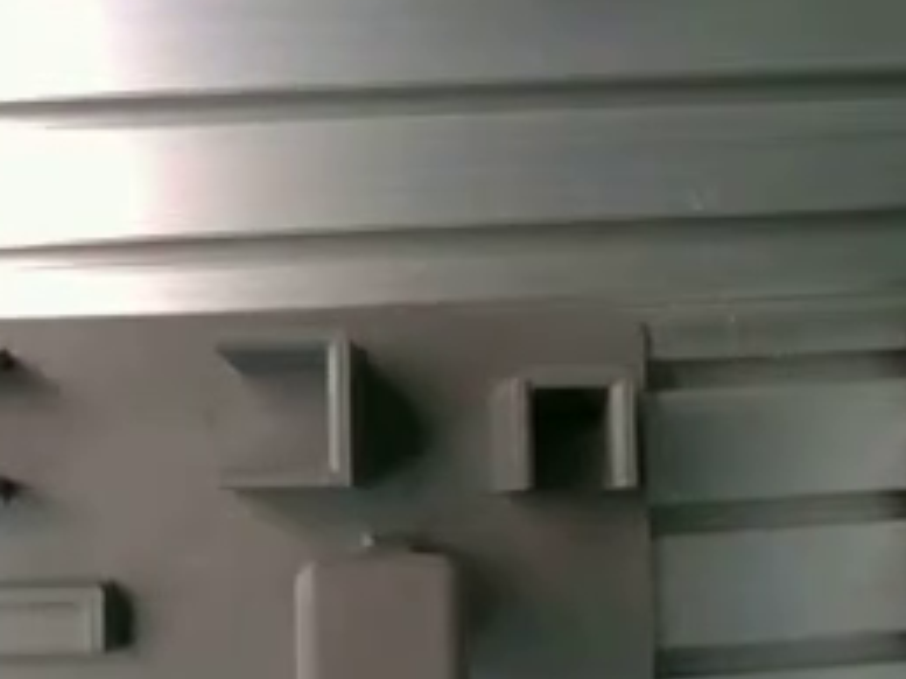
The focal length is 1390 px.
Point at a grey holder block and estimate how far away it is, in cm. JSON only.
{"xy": [564, 425], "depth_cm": 36.3}
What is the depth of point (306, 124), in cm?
38.1
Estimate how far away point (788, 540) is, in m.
0.386
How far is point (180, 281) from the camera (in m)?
0.377
